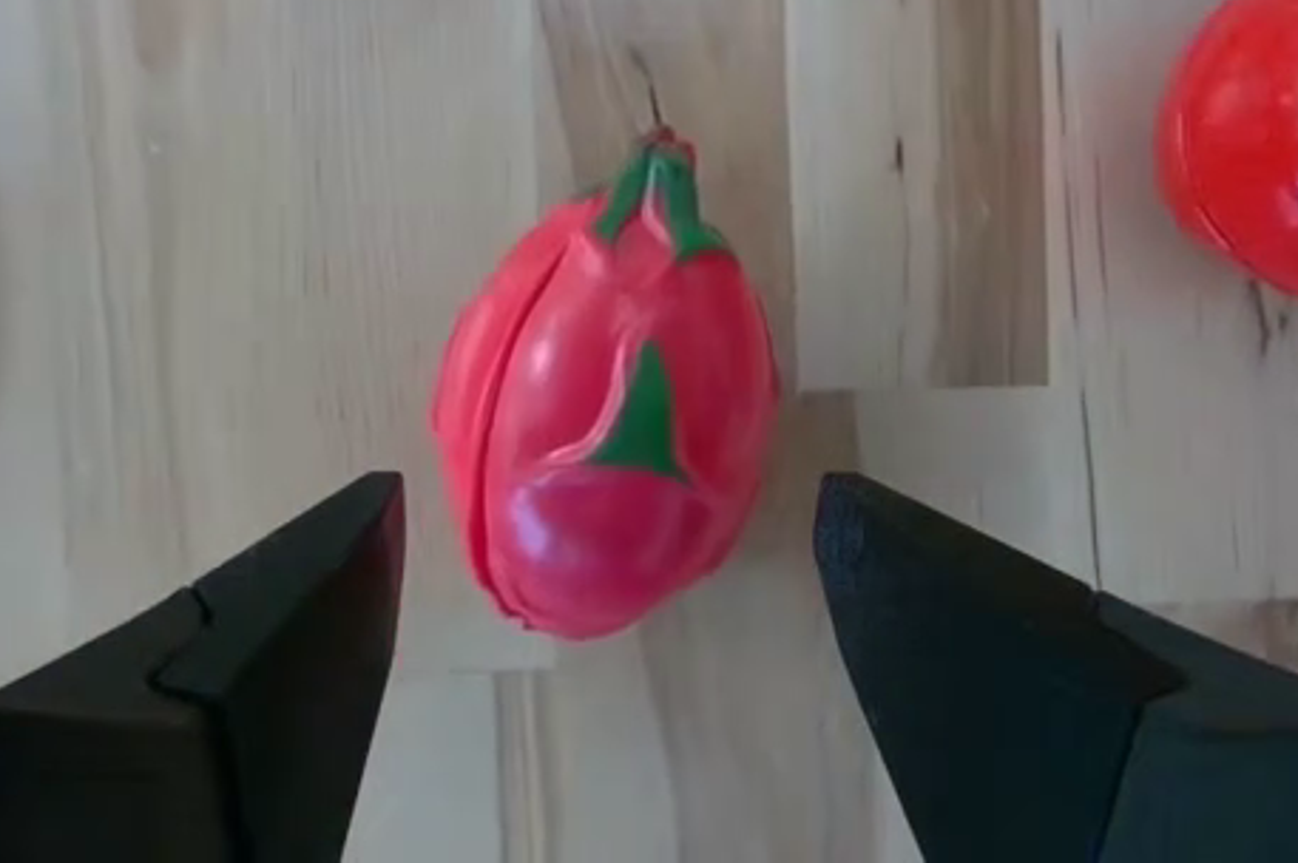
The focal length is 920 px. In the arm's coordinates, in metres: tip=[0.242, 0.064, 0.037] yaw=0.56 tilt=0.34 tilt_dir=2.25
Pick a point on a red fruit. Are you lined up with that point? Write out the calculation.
Red fruit: pixel (600, 432)
Spot straight below the gripper: (630, 515)
Error right in the image ≈ -0.004 m
Error up in the image ≈ 0.011 m
Image right, in the arm's axes = (cos(yaw), sin(yaw)) = (cos(0.56), sin(0.56)) = (0.847, 0.531)
Image up, in the arm's axes = (-sin(yaw), cos(yaw)) = (-0.531, 0.847)
Move = error right × image right + error up × image up = -0.004 × (0.847, 0.531) + 0.011 × (-0.531, 0.847) = (-0.009, 0.007) m
Target = tip + move = (0.242, 0.064) + (-0.009, 0.007) = (0.233, 0.071) m
Length of the move = √((-0.009)² + 0.007²) = 0.011 m
Lined up (within 0.02 m)? 0.011 < 0.02, so yes
